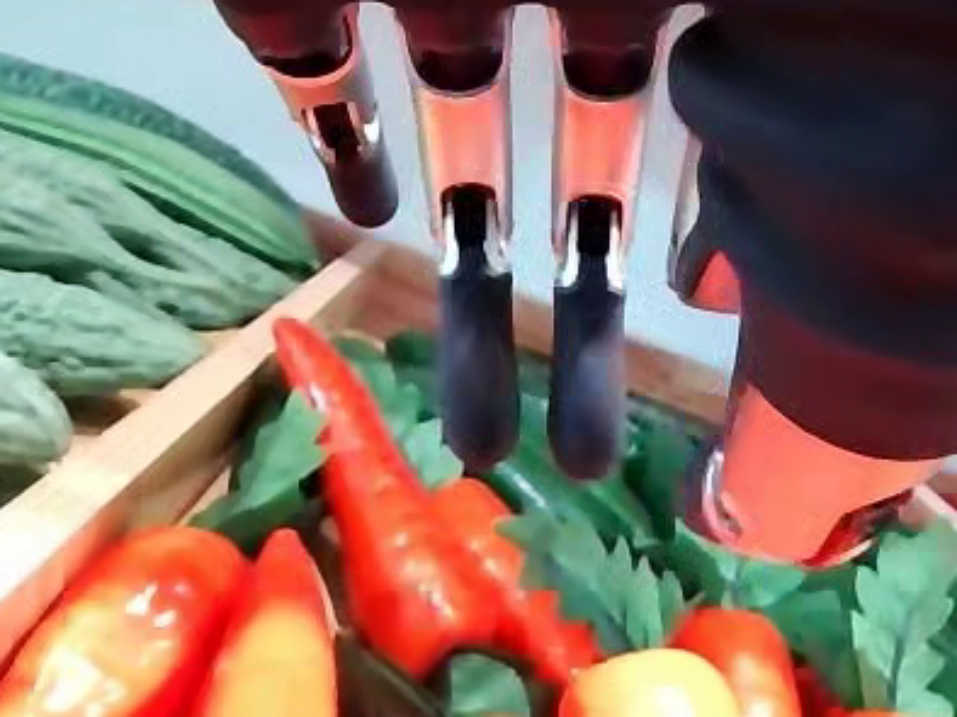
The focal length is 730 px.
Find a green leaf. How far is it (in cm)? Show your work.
Pixel: (268, 499)
Edges: (244, 457), (310, 502)
Span in pixels = sqrt((310 - 244)^2 + (502 - 457)^2) = 80 px
True span: about 2.6 cm
Depth = focal length * true span / span in pixels = 730 * 2.6 / 80 = 23.7 cm
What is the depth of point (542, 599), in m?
0.244
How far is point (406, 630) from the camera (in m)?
0.223
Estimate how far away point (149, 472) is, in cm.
20.0
